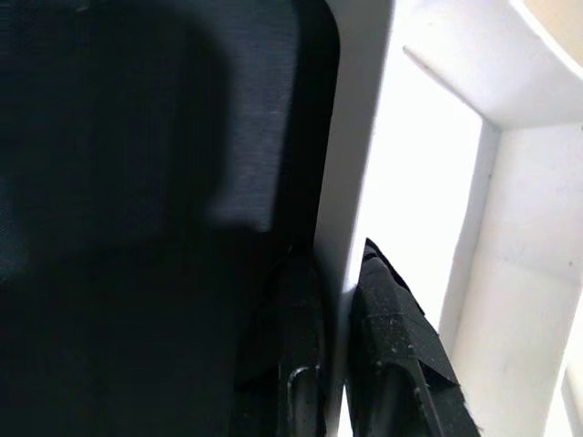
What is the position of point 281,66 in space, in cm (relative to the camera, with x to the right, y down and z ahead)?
(-0.2, -3.9, 9.6)

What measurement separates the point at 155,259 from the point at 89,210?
1.9cm

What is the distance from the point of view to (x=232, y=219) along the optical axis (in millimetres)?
97

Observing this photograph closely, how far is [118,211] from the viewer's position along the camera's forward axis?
84 mm

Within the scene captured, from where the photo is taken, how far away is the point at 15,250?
0.078 m

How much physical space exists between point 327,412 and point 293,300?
0.029 m

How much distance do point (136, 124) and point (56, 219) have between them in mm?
27

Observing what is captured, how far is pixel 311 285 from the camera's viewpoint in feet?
0.240

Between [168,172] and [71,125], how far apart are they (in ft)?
0.072

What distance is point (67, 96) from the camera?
0.076 m

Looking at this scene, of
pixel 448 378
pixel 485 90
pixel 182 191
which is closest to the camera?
pixel 448 378

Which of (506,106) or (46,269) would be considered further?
(506,106)

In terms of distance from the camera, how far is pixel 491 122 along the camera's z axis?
15.2 centimetres

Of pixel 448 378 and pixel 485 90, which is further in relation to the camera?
pixel 485 90

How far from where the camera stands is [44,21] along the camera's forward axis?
0.236 feet

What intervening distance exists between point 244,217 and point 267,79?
0.036 metres

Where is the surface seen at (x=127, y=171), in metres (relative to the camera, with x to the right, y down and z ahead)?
(-0.037, -0.010, 0.083)

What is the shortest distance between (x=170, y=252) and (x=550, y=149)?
0.493 ft

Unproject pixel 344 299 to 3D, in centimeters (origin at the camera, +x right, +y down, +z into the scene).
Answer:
(1.1, 1.7, 7.4)

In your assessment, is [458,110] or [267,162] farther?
[458,110]

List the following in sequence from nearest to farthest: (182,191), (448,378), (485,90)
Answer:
(448,378) < (182,191) < (485,90)

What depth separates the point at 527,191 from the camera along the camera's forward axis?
15.0 centimetres

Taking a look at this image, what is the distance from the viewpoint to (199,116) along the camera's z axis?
0.089 metres
